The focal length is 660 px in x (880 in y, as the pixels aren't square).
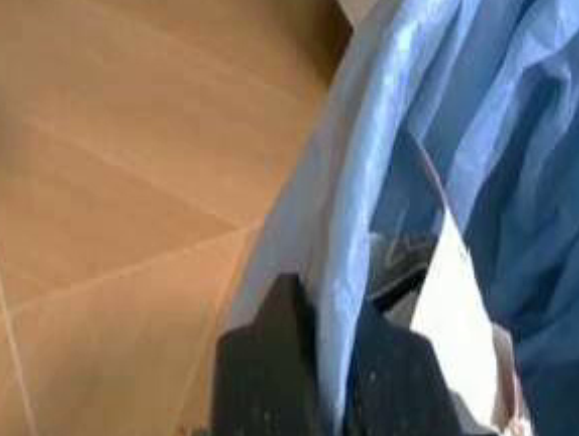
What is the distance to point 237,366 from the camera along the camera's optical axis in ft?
0.355

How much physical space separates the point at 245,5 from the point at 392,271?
60.5 cm

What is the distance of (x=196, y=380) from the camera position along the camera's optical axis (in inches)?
18.80

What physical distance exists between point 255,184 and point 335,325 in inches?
18.87

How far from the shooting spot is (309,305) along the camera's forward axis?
0.123 meters

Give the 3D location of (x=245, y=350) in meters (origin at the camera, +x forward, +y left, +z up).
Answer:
(0.112, 0.008, -0.017)

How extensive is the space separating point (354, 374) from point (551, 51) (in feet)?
0.319

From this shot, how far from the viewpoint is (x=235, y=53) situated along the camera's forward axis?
0.674 metres

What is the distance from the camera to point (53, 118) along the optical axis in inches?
22.80

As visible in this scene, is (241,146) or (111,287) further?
(241,146)

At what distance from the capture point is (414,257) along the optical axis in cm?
14.7

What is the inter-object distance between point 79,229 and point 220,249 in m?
0.115

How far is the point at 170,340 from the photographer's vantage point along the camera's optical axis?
1.606 ft

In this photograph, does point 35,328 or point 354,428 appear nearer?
point 354,428

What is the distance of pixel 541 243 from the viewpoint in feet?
0.724

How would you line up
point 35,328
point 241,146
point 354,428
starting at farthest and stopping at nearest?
1. point 241,146
2. point 35,328
3. point 354,428

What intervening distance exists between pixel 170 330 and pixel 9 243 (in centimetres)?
13.7

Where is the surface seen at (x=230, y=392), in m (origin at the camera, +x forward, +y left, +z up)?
(0.103, 0.010, -0.021)

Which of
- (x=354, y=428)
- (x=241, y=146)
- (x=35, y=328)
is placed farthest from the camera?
(x=241, y=146)

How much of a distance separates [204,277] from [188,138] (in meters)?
0.120

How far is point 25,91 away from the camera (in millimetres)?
587

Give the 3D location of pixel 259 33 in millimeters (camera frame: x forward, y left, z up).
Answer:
(699, 33, 143)
